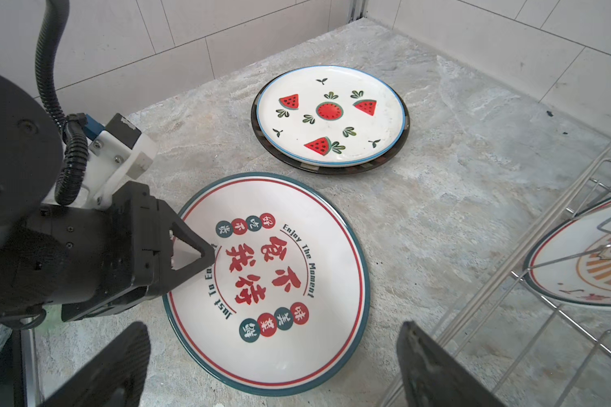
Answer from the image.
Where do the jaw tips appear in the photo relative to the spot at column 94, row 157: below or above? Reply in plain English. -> In the photo, the jaw tips are below the spot at column 94, row 157.
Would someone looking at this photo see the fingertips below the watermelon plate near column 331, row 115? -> Yes.
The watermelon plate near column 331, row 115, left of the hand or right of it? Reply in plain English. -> Relative to the gripper, the watermelon plate near column 331, row 115 is on the right.
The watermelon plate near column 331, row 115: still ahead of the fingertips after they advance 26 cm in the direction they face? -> Yes
